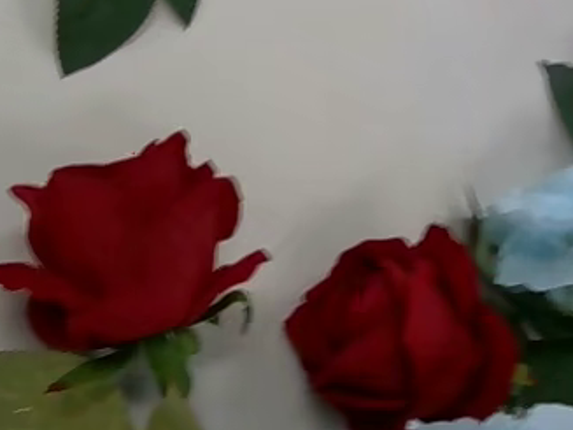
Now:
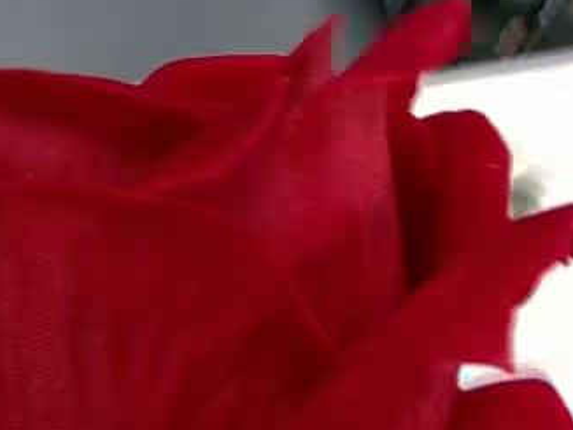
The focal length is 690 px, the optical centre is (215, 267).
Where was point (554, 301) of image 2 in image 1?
out of view
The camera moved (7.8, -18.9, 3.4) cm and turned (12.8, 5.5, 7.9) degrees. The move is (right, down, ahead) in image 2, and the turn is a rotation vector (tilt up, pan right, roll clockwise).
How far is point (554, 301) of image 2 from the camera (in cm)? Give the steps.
In image 1: out of view, so can't triangulate
Depth by eye ~ 64.6 cm
